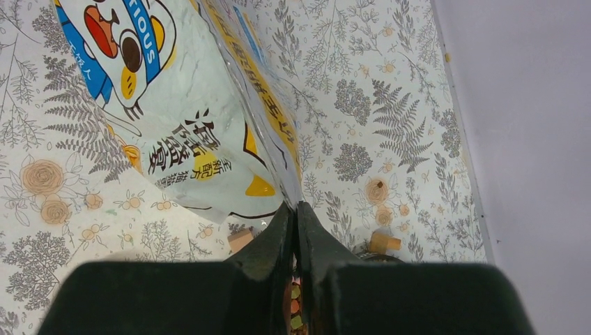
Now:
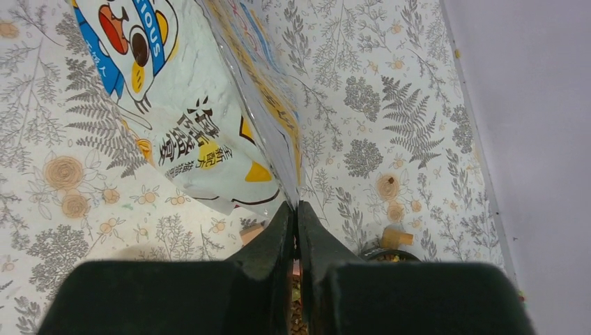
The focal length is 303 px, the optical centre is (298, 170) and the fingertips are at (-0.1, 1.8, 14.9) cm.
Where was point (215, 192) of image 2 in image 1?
[209, 203]
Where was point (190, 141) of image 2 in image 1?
[184, 150]
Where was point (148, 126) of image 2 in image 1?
[137, 133]
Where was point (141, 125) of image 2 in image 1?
[129, 132]
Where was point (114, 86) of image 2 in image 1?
[100, 90]
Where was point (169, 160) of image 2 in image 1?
[160, 169]
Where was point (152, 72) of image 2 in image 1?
[145, 79]
